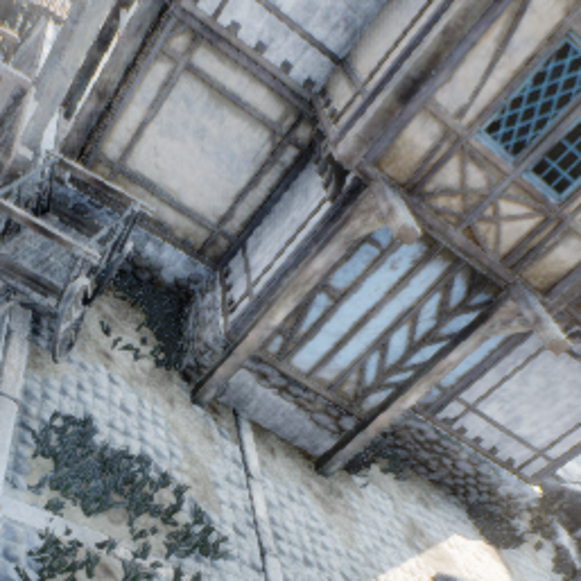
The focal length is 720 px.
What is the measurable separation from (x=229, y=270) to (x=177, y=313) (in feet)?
3.95

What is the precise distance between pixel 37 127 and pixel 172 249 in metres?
2.90

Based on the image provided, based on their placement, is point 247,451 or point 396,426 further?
point 396,426

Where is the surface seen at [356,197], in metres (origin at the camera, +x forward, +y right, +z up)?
(10.60, 0.76, 1.11)

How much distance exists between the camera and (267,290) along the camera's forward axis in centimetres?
1106

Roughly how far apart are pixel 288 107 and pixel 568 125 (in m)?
3.86

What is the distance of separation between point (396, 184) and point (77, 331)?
15.2ft

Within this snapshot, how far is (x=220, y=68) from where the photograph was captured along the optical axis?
11.6 m

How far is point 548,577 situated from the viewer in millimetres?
15479

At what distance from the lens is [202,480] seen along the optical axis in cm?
981

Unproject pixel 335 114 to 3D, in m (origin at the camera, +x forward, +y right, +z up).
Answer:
(10.93, 0.48, 2.22)

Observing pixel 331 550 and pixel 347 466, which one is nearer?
pixel 331 550

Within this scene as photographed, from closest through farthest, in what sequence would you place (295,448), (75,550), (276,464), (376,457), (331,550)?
(75,550), (331,550), (276,464), (295,448), (376,457)

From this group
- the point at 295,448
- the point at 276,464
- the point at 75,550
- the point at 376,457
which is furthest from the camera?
the point at 376,457

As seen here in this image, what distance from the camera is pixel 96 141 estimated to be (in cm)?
1171

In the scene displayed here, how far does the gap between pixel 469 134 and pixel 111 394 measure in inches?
218

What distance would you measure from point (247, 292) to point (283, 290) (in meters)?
1.16

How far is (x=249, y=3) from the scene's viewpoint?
37.0 ft

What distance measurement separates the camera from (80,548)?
23.8 feet

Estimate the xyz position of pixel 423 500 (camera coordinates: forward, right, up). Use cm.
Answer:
(1427, 253, -411)

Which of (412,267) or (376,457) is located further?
(376,457)

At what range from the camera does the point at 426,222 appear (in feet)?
35.3

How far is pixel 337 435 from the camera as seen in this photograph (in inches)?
492
